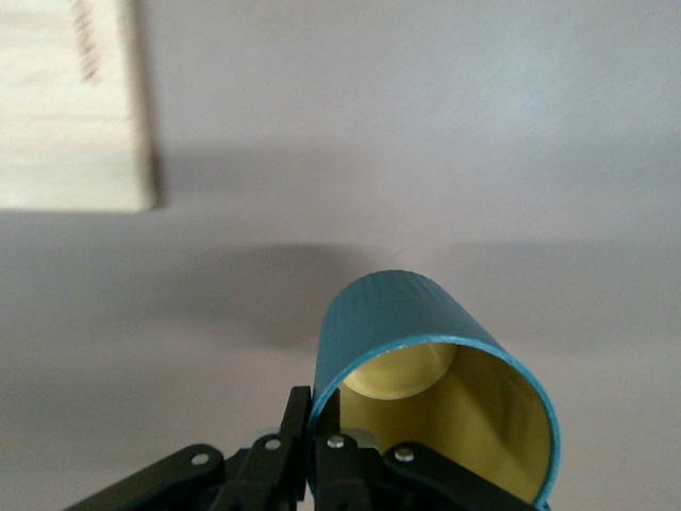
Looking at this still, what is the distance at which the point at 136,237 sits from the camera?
311mm

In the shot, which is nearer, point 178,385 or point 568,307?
point 568,307

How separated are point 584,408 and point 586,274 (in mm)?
122

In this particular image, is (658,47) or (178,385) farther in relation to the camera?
(178,385)

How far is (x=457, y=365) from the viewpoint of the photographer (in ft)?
0.71

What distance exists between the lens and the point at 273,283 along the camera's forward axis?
320mm

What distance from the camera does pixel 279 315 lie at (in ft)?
1.07

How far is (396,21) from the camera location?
265mm

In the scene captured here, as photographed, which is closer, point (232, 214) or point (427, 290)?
point (427, 290)

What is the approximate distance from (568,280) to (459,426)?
0.18 metres

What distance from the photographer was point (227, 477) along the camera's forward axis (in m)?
0.11

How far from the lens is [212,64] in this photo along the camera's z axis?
0.900ft

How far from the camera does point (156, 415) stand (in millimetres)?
358

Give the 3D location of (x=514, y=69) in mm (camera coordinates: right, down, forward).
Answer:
(114, -124, 271)

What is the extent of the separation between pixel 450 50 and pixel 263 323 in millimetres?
239

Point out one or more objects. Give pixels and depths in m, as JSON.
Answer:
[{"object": "teal-green cup", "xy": [415, 331], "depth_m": 0.129}]

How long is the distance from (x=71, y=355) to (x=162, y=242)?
5.26 inches

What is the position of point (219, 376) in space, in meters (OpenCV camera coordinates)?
(-0.104, 0.100, 0.345)
